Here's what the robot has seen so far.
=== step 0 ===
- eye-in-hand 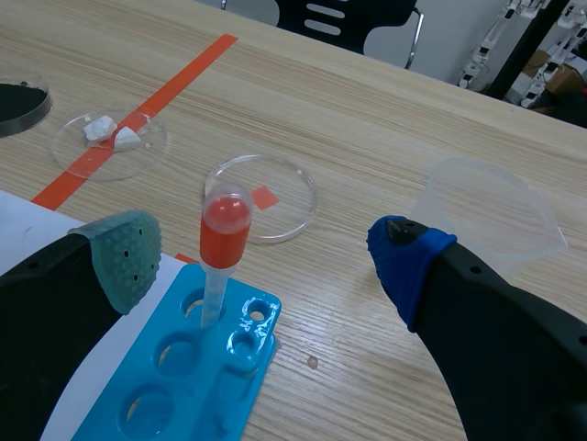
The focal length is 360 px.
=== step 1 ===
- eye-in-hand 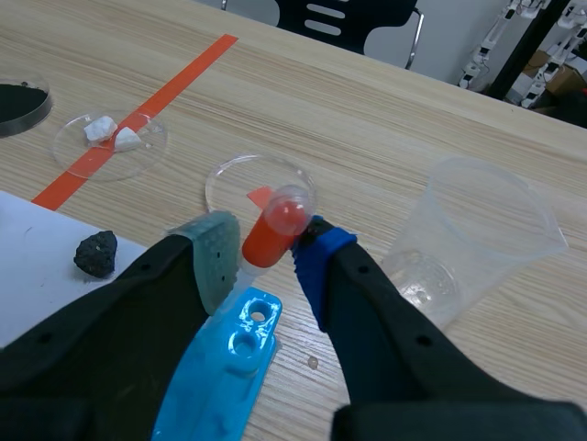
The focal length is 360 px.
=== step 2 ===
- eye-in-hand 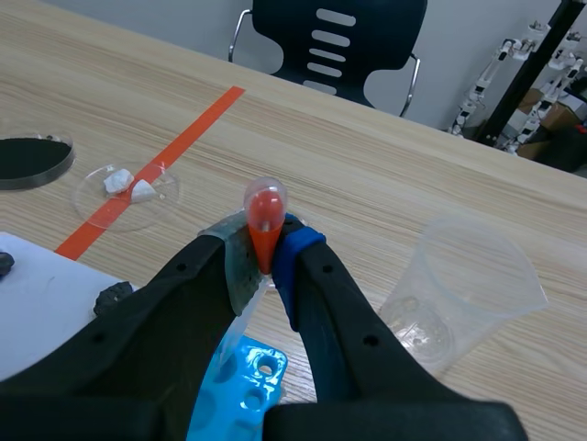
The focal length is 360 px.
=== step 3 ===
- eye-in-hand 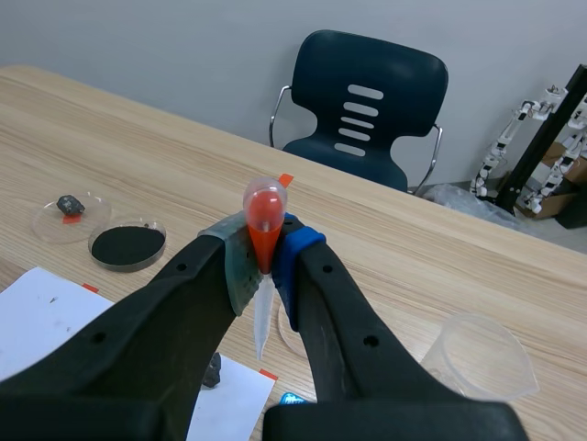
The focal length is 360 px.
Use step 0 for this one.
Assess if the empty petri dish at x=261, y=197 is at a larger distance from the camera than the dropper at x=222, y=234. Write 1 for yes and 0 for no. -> 1
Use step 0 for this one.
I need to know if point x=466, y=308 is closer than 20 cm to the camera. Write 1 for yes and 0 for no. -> 1
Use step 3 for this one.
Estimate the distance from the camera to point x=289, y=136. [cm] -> 139.7
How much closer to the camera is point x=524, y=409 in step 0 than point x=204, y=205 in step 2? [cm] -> 26.6
